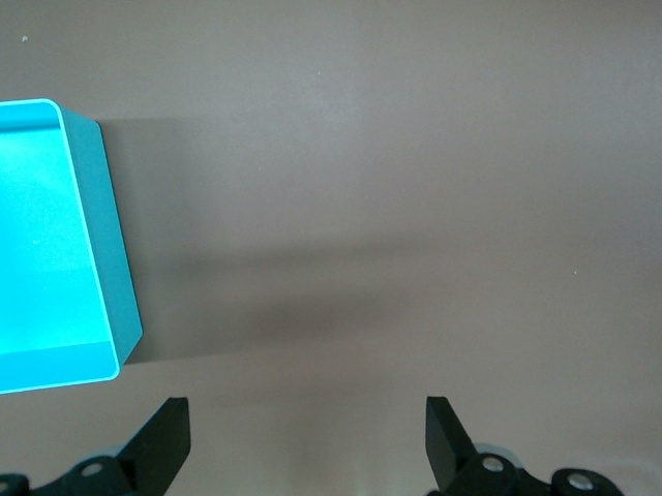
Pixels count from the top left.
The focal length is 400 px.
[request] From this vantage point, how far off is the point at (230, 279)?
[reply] About 22.3 in.
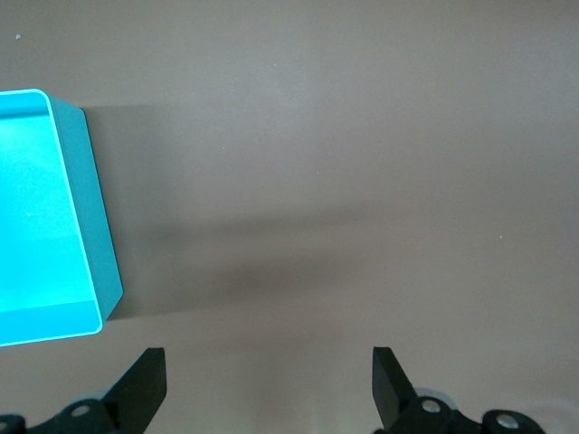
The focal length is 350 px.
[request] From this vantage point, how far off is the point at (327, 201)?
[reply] About 22.3 in.
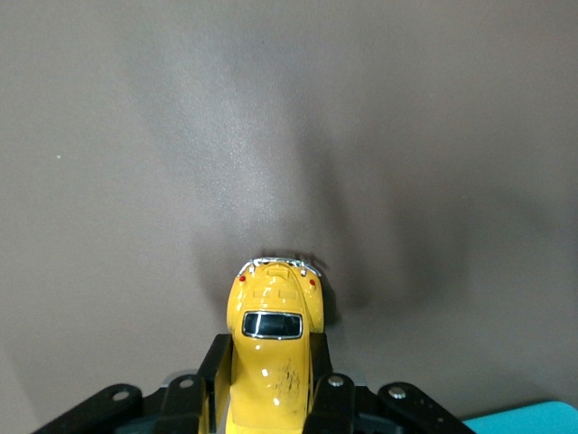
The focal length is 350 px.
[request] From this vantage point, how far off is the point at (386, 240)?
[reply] About 6.8 in.
